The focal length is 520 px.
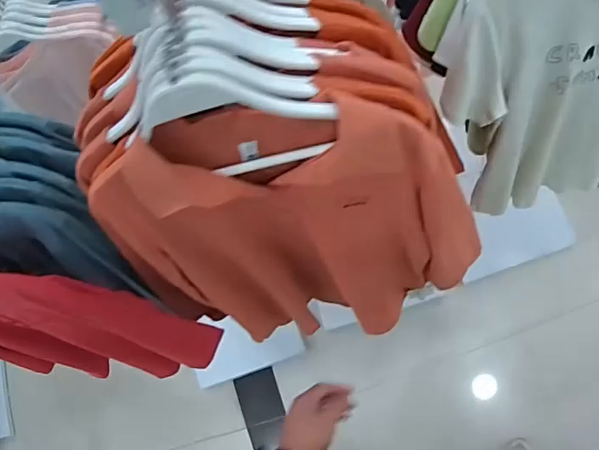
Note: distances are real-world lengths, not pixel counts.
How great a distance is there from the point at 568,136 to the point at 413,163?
406 millimetres

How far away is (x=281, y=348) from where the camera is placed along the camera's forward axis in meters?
1.611

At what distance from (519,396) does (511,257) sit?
49.8 centimetres

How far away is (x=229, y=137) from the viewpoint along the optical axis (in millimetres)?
500

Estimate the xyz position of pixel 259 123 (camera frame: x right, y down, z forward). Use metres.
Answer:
(-0.040, -0.094, 0.490)

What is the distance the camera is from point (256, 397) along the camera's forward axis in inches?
64.39

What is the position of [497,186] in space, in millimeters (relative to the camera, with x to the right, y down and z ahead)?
(336, -67, 846)

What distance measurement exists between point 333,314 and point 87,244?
1.062 metres

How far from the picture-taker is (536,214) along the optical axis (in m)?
1.458

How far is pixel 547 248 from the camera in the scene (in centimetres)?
154.2

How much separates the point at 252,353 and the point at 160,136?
125.3cm

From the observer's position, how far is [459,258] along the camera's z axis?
0.781 meters

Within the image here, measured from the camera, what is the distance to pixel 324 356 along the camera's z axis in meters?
1.621

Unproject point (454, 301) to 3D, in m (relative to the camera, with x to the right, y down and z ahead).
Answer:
(0.492, 0.246, 1.613)

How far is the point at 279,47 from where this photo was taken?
1.579ft

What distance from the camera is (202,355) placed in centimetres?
86.8
